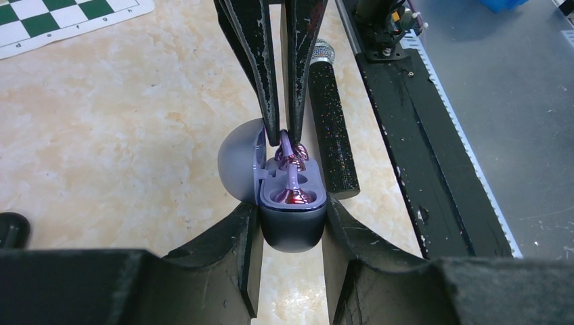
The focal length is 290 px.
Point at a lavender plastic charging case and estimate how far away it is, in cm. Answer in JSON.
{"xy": [254, 181], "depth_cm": 11.0}
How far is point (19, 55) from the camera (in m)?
0.373
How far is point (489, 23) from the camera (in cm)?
56.5
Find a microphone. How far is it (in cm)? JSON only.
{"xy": [338, 162], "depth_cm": 34.6}
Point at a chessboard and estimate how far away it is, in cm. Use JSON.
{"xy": [38, 22], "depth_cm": 39.9}
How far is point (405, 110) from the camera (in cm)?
43.9
